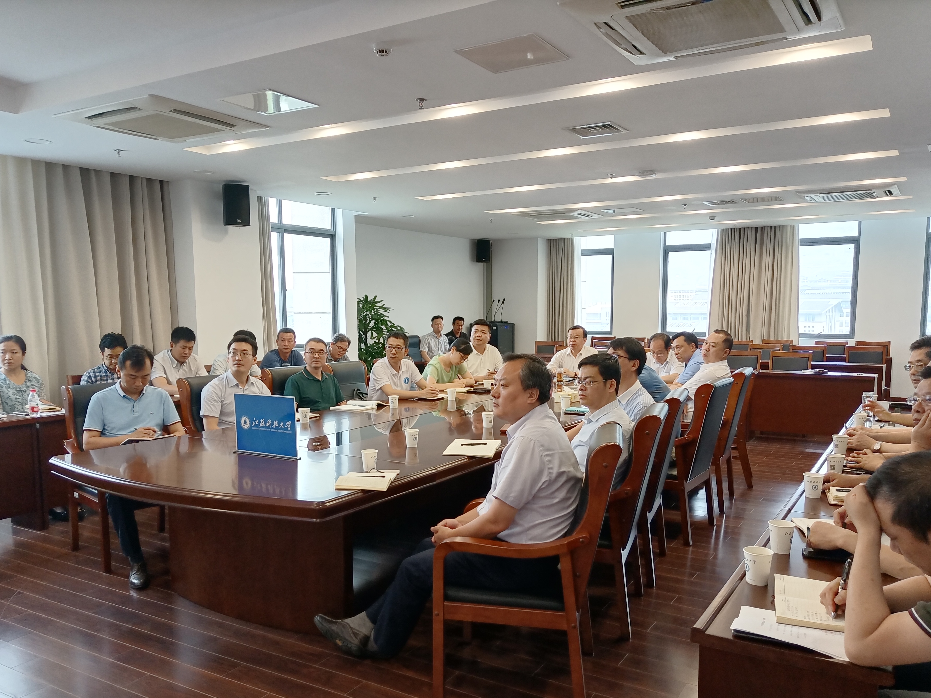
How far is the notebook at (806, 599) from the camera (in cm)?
182.6
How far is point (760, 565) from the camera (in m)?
1.94
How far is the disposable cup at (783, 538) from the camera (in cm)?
227.9
